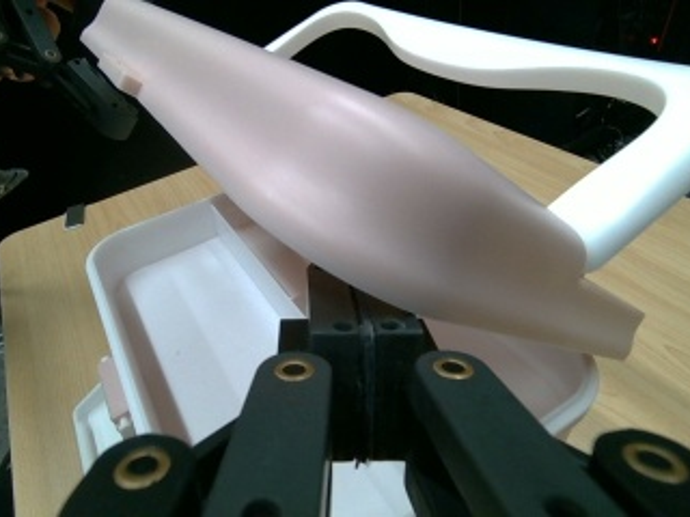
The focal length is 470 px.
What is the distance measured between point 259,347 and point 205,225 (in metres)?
0.10

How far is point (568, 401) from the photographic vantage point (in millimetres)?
165

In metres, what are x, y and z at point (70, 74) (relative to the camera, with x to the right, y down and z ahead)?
(-0.139, -0.093, 0.224)

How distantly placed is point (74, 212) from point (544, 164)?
0.55 metres

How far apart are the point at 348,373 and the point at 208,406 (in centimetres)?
14.1

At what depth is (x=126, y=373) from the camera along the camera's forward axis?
7.14 inches

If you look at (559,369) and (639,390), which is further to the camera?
(639,390)

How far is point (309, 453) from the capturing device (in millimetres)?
54

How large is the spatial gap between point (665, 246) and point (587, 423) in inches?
8.08

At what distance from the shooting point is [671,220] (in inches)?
17.47

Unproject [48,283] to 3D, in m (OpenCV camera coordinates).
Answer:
(-0.294, 0.025, 0.439)

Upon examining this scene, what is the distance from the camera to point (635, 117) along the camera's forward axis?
181.3 centimetres

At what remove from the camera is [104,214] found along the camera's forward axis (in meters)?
0.53

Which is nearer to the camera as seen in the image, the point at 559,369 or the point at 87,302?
the point at 559,369

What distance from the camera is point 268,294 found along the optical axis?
24.2 centimetres

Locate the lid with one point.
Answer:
(369, 203)

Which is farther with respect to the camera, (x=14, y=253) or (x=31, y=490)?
(x=14, y=253)

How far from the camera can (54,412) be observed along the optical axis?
1.059 ft
